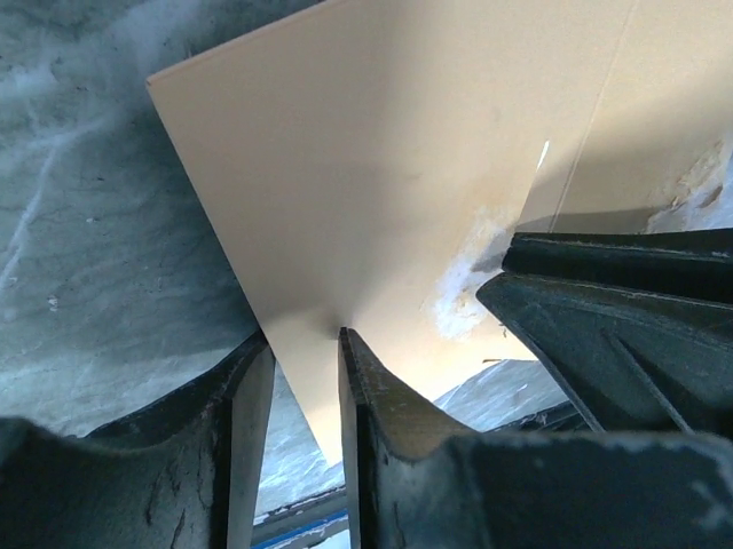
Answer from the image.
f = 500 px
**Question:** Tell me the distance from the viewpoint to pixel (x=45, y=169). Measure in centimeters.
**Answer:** 7.8 cm

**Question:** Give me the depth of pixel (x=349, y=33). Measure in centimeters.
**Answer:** 8.5 cm

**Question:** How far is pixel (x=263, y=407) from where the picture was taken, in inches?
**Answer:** 5.7 in

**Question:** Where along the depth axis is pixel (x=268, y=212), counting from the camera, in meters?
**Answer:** 0.104 m

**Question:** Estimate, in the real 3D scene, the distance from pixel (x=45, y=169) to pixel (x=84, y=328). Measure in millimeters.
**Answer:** 44 mm

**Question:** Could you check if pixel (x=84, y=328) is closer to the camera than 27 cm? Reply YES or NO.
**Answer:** YES

